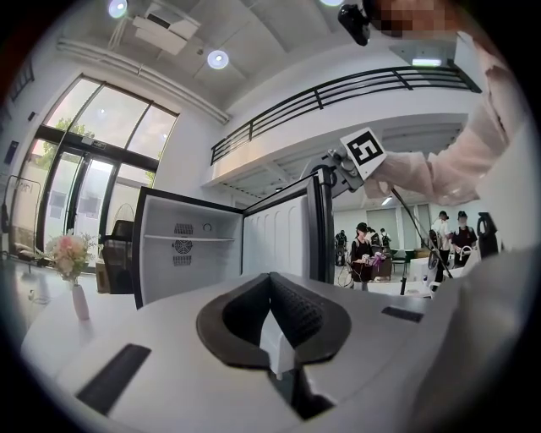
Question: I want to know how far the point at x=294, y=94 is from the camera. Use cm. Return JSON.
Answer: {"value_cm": 211.6}

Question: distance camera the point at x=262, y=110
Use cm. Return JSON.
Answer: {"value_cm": 264.6}

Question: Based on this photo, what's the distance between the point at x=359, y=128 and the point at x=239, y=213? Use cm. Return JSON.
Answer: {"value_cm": 177.2}

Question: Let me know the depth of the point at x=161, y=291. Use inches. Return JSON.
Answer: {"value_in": 15.9}

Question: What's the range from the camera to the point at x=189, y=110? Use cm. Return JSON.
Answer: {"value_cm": 294.2}

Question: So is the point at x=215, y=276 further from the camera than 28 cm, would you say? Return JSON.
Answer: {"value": true}

